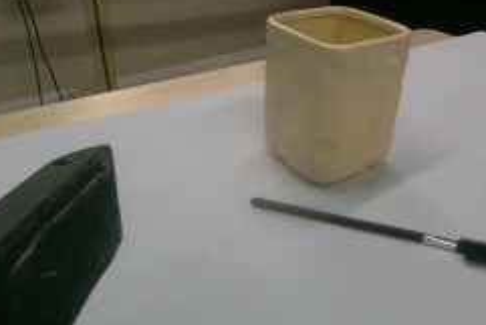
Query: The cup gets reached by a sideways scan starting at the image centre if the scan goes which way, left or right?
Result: right
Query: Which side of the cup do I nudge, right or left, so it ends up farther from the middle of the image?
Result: left
